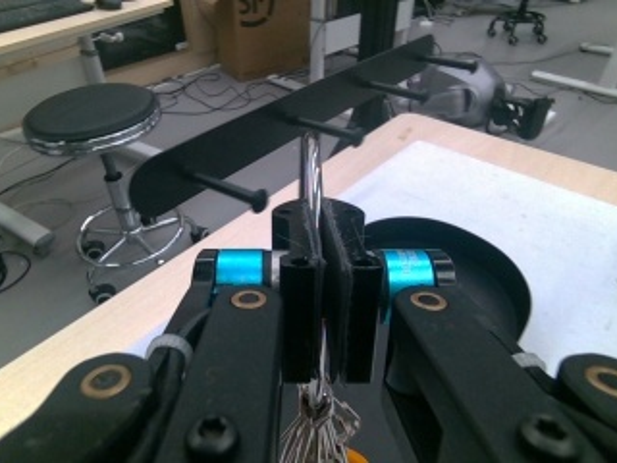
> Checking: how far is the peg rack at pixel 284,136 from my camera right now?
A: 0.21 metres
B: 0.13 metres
A
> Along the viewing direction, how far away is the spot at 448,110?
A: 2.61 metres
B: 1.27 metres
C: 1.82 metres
C
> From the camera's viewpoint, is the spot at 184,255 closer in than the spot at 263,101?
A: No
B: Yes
B
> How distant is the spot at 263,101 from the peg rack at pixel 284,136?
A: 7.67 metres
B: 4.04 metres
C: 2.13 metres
C
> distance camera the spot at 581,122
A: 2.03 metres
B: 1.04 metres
A
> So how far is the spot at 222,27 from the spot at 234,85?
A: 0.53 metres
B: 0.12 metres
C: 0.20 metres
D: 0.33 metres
D
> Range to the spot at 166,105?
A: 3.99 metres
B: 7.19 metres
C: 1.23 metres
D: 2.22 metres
D
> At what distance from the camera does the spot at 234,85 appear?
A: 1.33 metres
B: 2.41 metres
B
